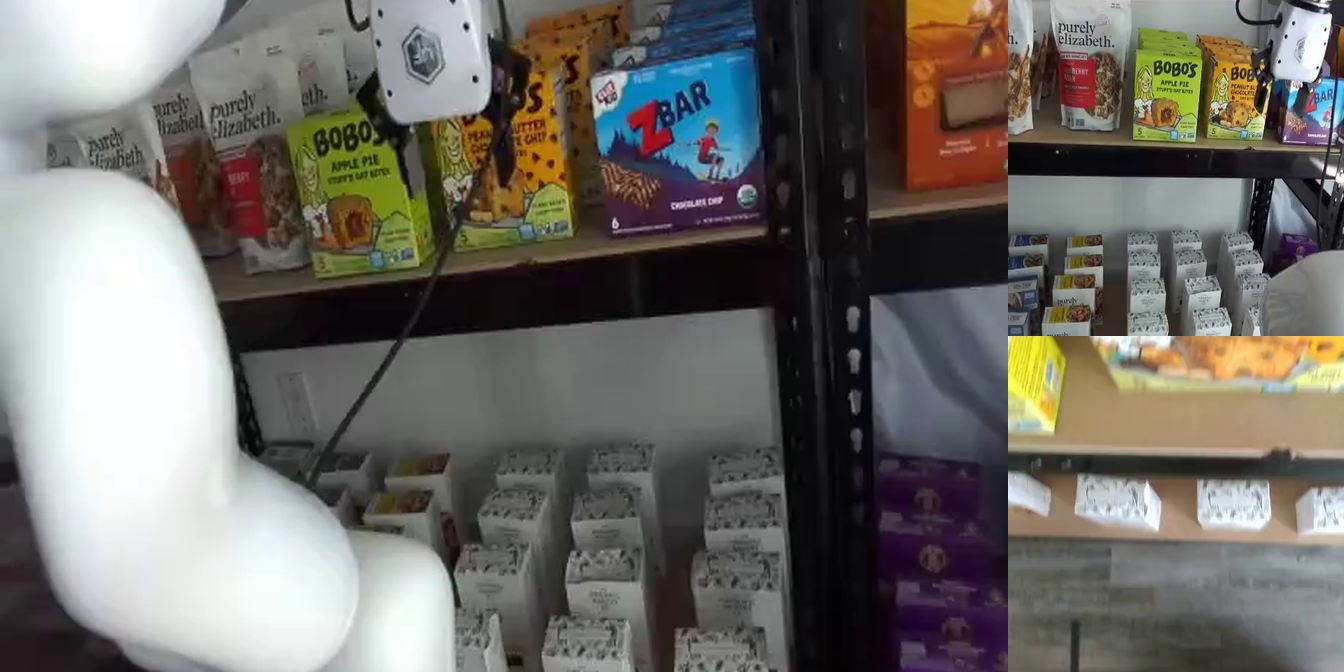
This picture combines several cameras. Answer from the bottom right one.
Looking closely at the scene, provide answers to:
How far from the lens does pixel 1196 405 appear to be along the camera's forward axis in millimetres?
273

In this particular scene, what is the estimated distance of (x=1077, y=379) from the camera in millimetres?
283

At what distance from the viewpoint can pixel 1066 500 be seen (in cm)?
95.1

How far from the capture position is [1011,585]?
1.01 metres

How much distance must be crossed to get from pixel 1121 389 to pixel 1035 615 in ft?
2.71

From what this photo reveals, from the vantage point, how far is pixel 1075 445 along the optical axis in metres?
0.28

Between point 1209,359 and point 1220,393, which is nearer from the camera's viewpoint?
point 1209,359

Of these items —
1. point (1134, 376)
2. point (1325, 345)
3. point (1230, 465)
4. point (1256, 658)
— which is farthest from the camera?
point (1256, 658)

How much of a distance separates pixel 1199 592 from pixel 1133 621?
0.16 m

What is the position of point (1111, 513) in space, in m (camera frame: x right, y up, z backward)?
(-0.109, -0.016, -0.747)

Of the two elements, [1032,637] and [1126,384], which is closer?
[1126,384]

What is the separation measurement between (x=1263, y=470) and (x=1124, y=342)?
12.4 centimetres

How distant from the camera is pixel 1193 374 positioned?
9.72 inches

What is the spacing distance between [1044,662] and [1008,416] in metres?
0.84

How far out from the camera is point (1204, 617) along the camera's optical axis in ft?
3.11

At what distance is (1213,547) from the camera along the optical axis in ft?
3.17

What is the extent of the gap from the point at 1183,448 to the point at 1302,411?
76mm

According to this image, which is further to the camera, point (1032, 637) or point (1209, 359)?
point (1032, 637)

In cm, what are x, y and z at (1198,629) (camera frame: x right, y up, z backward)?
(4.9, -26.9, -94.4)

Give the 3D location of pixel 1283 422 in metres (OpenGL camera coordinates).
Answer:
(0.065, 0.049, -0.265)

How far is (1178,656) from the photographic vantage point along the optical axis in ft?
3.08

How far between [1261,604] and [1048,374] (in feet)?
2.55

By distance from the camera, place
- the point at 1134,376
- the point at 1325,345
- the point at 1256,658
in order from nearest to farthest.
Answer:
the point at 1325,345 → the point at 1134,376 → the point at 1256,658
